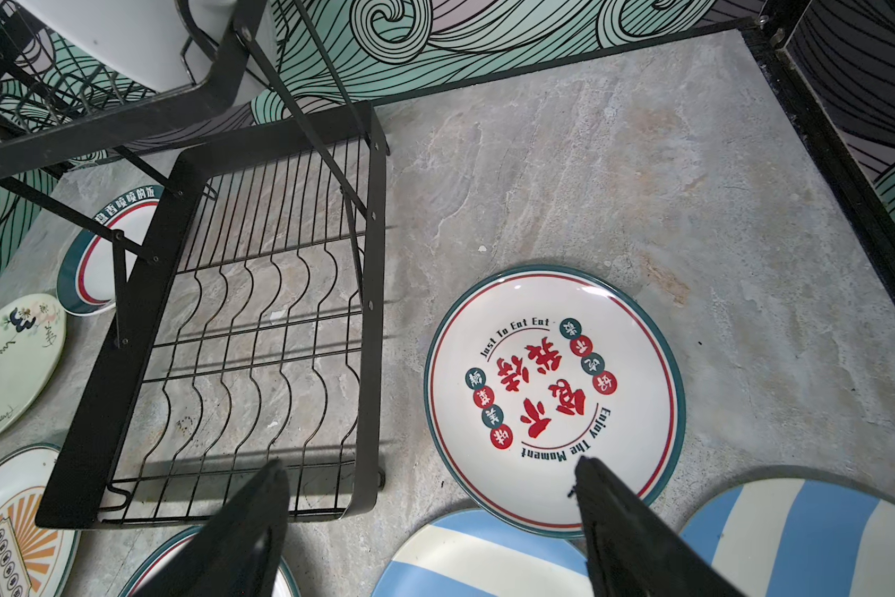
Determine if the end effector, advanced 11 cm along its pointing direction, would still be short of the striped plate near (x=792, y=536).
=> no
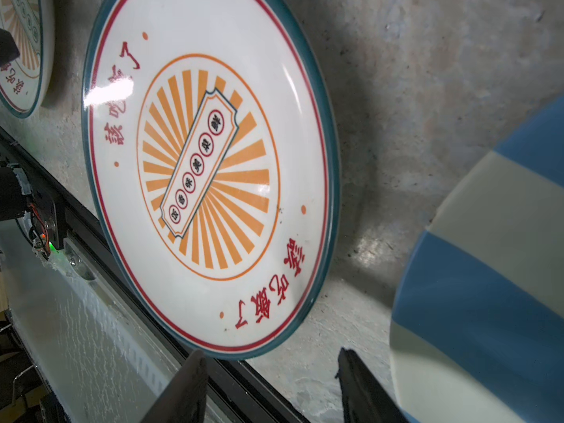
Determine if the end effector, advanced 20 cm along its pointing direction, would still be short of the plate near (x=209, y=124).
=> no
